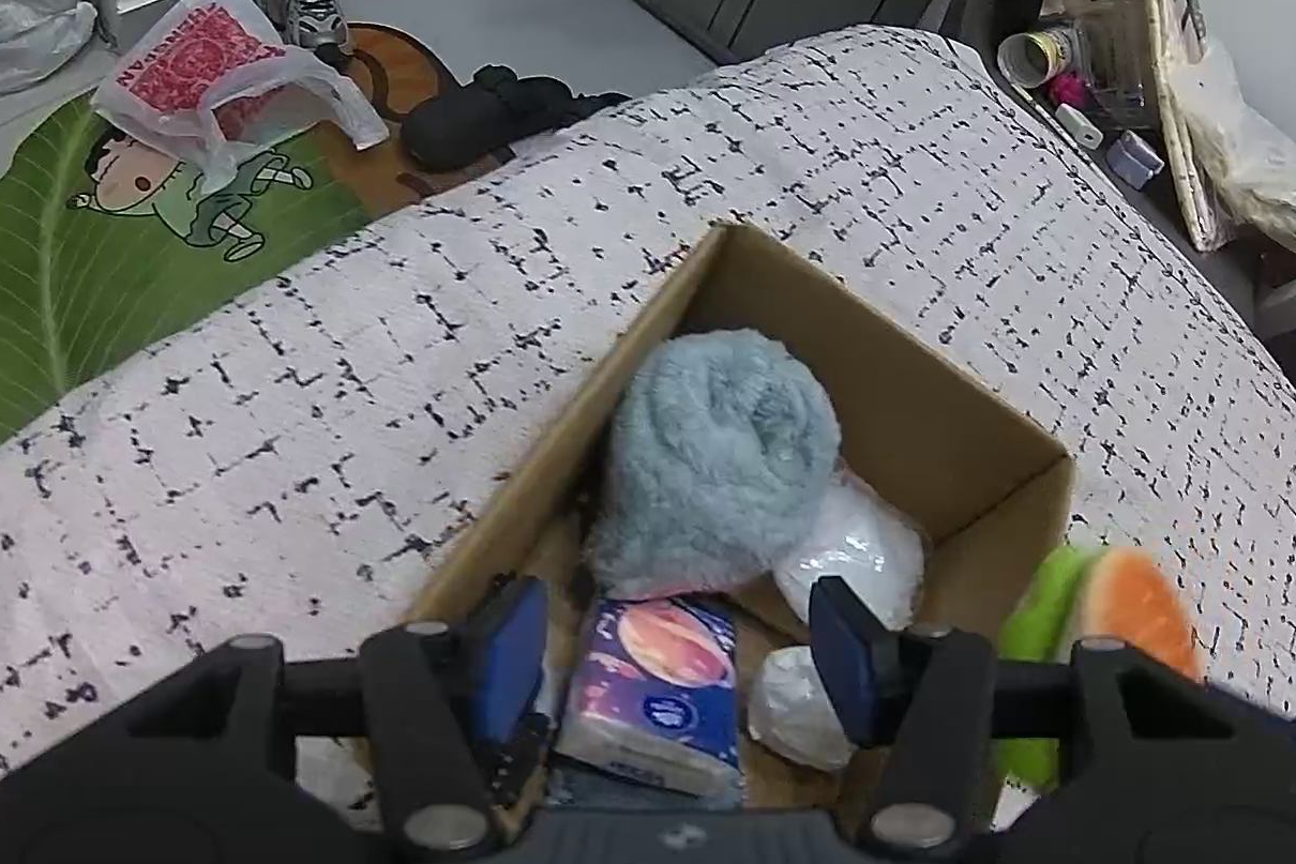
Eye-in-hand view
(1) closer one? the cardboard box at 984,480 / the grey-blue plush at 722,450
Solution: The grey-blue plush.
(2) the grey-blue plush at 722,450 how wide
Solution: 70 mm.
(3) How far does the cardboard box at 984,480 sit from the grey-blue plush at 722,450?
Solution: 112 mm.
